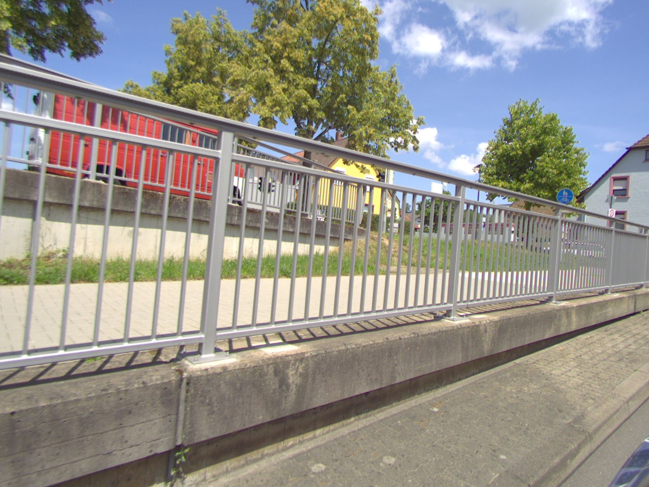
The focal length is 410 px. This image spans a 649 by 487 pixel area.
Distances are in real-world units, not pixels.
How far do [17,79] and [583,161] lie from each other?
79.9 ft

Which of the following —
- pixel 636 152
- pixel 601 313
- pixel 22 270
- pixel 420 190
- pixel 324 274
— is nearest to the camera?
pixel 420 190

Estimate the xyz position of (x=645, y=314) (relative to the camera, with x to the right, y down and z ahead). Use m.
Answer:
(5.95, 1.27, 7.49)

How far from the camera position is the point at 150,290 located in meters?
4.76

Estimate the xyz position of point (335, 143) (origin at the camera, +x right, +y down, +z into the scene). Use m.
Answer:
(0.07, -0.65, 2.73)

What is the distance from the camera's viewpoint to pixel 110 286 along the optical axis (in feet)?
15.5

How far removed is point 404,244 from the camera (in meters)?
3.34

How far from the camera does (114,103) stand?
1937 mm

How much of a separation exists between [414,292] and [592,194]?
3689cm

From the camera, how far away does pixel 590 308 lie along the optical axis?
5783 millimetres

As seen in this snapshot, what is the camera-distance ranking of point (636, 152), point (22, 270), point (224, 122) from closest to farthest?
point (224, 122)
point (22, 270)
point (636, 152)

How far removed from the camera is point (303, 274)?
23.7 ft

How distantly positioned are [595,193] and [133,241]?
128ft

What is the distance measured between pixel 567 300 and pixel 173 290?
510cm

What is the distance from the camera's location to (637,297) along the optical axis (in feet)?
24.2

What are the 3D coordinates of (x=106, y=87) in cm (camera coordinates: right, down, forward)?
(-99, -68, 185)

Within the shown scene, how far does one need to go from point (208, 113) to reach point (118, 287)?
3.43 metres

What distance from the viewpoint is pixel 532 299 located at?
5.45 metres

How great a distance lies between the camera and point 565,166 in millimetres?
19495

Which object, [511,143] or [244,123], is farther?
[511,143]

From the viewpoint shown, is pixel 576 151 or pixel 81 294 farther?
pixel 576 151

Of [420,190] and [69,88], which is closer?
[69,88]

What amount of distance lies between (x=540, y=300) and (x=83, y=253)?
538 centimetres
